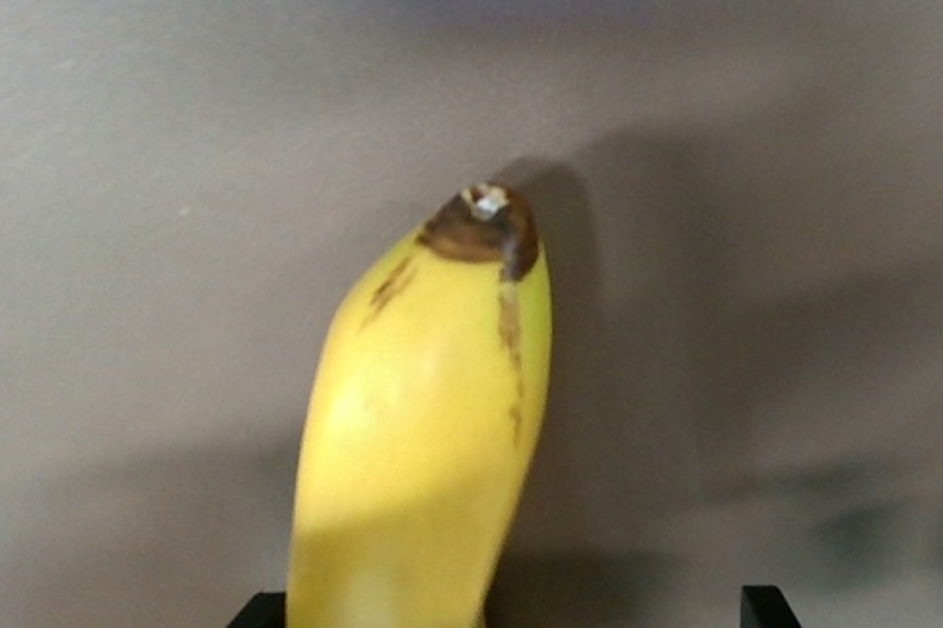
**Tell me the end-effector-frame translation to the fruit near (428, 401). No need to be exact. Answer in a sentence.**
In the tool frame, the fruit near (428, 401) is offset from the fingertips by 0 inches to the left, 2 inches up and 2 inches back.

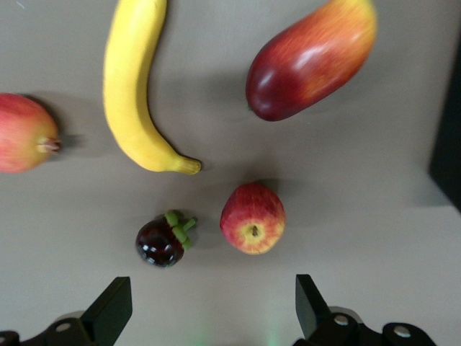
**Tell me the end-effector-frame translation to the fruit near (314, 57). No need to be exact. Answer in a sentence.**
In the tool frame, the fruit near (314, 57) is offset from the fingertips by 3 inches to the right, 6 inches up and 2 inches forward.

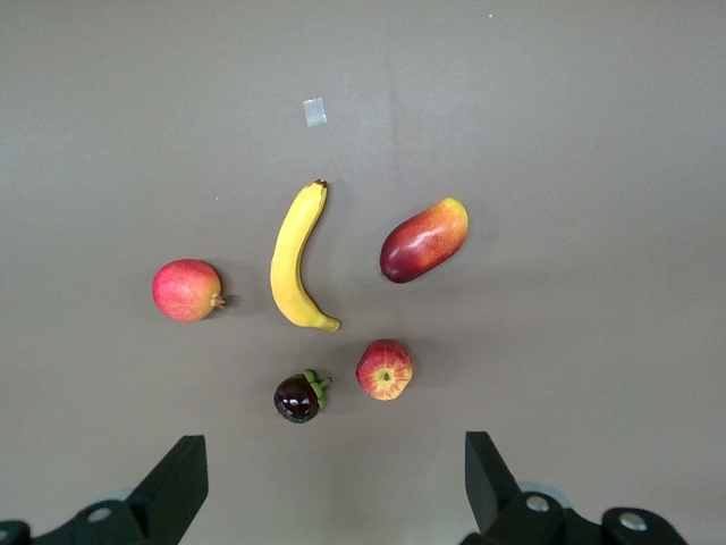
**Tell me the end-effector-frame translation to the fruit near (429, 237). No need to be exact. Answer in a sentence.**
In the tool frame, the fruit near (429, 237) is offset from the fingertips by 3 inches to the right, 3 inches up and 14 inches forward.

